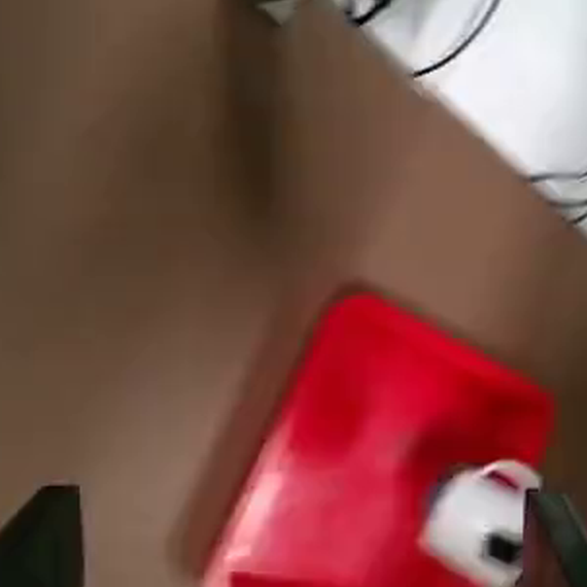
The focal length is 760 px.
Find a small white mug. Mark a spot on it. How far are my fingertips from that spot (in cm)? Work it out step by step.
Where the fingertips would meet: at (307, 500), depth ≈ 15.6 cm
Small white mug: at (471, 531), depth ≈ 60.5 cm
Forward = object depth − fingertip depth = 60.5 − 15.6 = 44.9 cm
Right of the fingertips ≈ 10.8 cm
Down from the fingertips ≈ 17.1 cm
Total distance = √(forward² + right² + down²) = √(44.9² + 10.8² + 17.1²) = 49.2 cm
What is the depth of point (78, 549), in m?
0.143
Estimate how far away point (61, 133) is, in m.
0.456
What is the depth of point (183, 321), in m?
0.529
